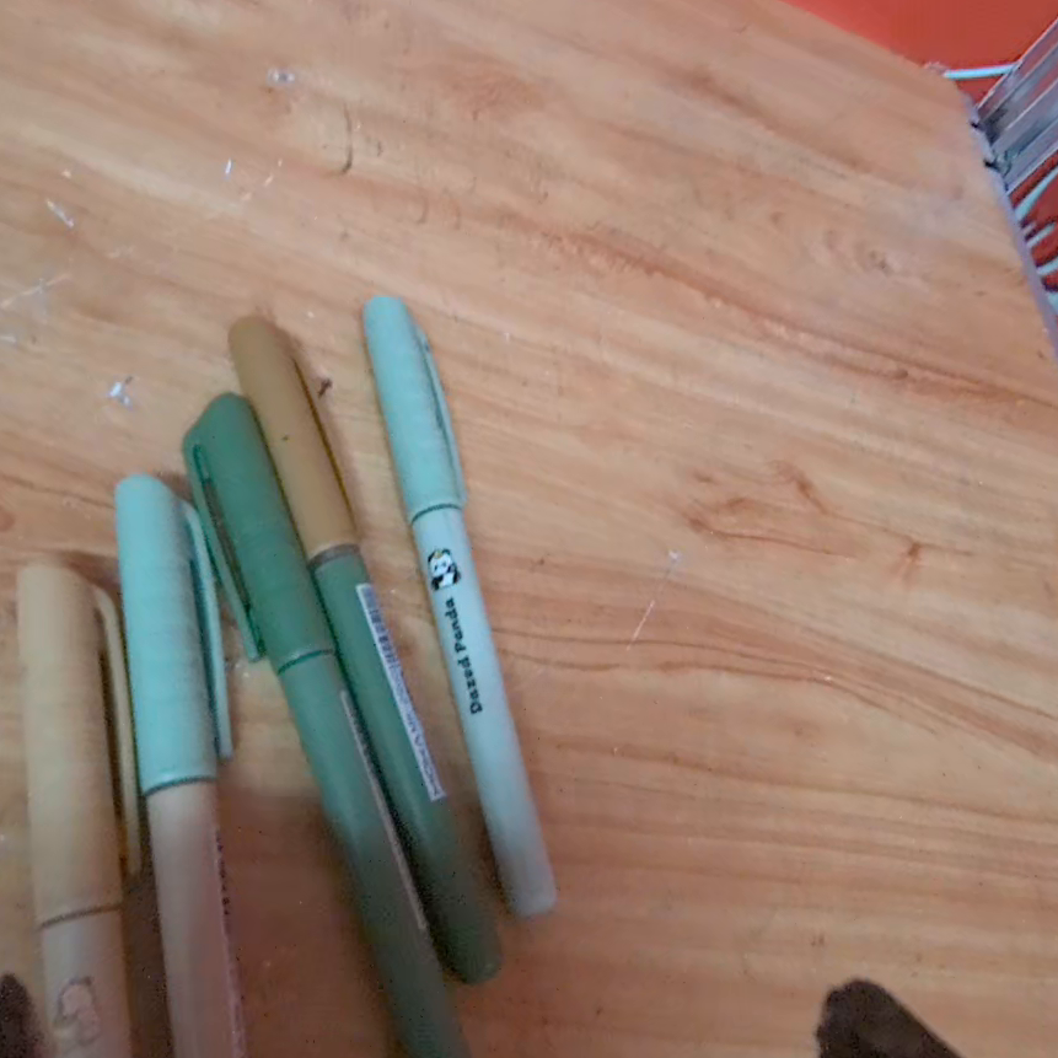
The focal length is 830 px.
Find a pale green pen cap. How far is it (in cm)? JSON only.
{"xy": [166, 562], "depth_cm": 16.1}
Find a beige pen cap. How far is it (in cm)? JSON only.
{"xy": [273, 377], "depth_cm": 18.7}
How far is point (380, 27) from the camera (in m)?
0.274
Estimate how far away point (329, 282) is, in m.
0.219
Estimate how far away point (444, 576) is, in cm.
18.0
